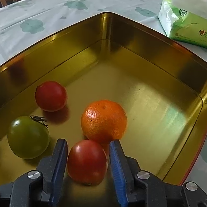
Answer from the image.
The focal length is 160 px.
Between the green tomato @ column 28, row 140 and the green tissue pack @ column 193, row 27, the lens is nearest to the green tomato.
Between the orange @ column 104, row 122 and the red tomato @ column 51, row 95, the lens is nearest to the orange.
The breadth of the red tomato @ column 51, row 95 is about 3.2 centimeters.
